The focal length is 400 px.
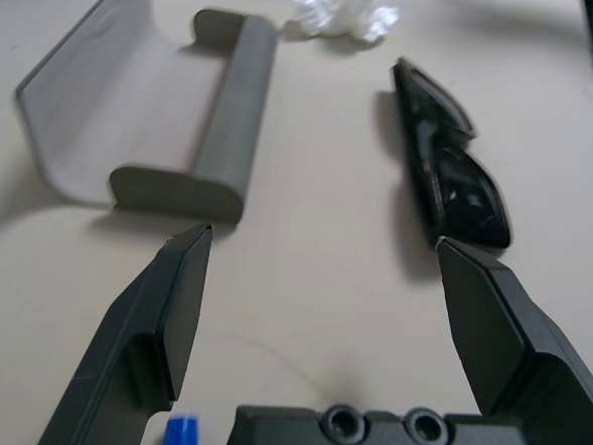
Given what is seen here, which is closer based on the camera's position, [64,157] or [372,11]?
[64,157]

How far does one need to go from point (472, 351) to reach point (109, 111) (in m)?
0.220

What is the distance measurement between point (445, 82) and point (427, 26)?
0.090 m

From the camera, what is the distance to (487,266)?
0.101 m

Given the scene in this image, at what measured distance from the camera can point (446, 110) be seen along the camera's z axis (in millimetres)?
250

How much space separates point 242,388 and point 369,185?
4.90 inches

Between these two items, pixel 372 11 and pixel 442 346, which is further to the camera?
pixel 372 11

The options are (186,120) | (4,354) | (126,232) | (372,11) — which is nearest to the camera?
(4,354)

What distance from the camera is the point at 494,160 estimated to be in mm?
246

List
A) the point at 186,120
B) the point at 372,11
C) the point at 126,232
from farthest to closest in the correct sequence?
the point at 372,11 > the point at 186,120 > the point at 126,232

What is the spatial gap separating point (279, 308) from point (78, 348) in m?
0.079

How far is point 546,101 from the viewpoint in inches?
11.71

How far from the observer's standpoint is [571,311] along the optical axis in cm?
18.5

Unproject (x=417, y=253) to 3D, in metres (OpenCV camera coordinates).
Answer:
(0.059, 0.015, 0.193)

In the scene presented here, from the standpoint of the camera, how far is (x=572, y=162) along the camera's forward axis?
0.254 metres

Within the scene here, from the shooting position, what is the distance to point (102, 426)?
0.065 m

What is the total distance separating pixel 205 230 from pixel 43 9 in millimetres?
282

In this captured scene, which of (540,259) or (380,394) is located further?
(540,259)

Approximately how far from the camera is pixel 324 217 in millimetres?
200

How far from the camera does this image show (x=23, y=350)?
0.145 meters

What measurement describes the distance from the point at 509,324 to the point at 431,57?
28.6cm

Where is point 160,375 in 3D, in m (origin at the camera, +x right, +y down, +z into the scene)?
(-0.029, 0.033, 0.084)

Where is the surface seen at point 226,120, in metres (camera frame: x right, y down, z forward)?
(-0.034, -0.049, 0.191)
